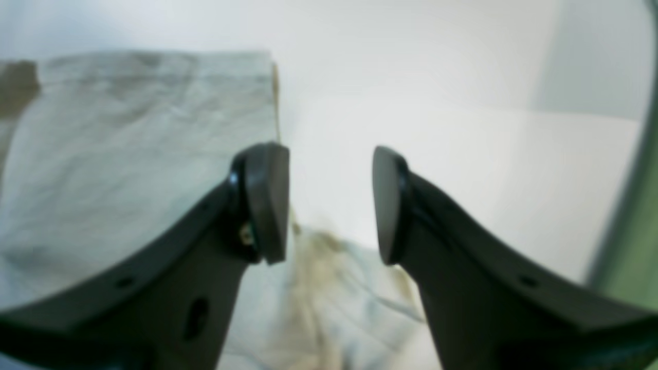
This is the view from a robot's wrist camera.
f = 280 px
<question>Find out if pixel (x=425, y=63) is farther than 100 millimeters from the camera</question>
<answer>Yes.</answer>
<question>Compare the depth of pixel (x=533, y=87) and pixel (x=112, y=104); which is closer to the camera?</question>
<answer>Pixel (x=112, y=104).</answer>
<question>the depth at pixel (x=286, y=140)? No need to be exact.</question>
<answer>I'd say 171 millimeters.</answer>
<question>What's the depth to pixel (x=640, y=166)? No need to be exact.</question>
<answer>Looks like 221 millimeters.</answer>
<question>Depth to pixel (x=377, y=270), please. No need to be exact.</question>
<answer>It's roughly 182 millimeters from the lens.</answer>
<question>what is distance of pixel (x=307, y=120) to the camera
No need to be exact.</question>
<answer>About 173 millimeters from the camera.</answer>
